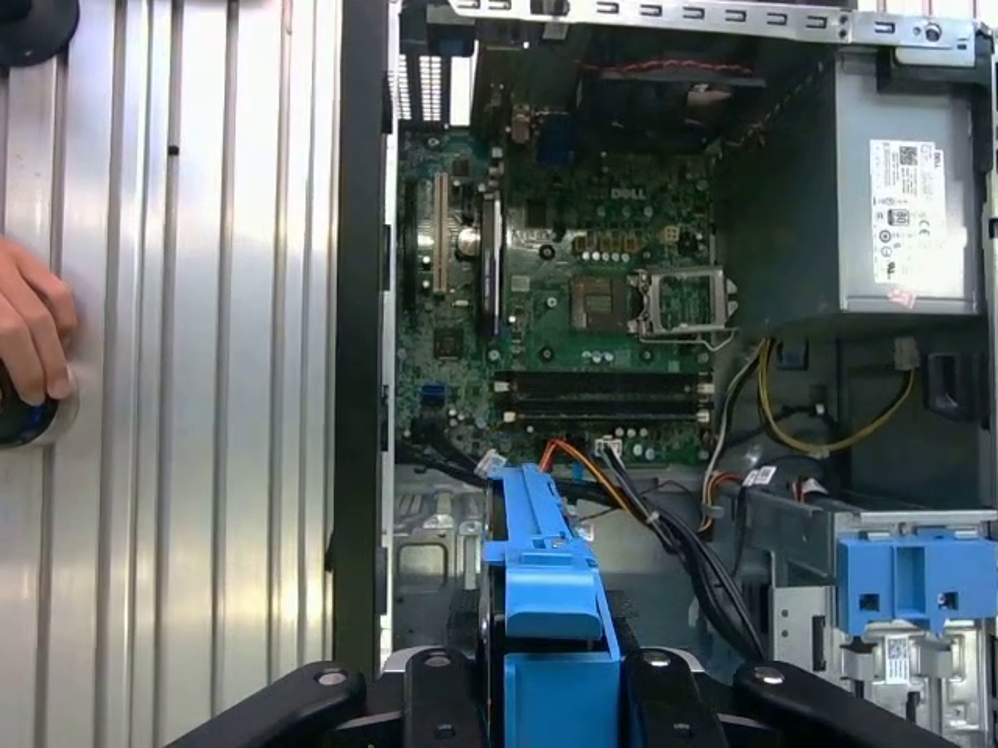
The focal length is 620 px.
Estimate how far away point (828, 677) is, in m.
0.313
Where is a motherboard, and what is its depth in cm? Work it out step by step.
Location: (563, 289)
Opposite edges: (555, 435), (568, 158)
Size in the image = √((568 - 555)² + (435 - 158)²) = 277 px
Physical size ≈ 20.6 cm
Distance = focal length × physical size / size in the image = 620 × 20.6 / 277 = 46.1 cm
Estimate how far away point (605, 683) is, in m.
0.114
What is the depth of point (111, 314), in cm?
44.5
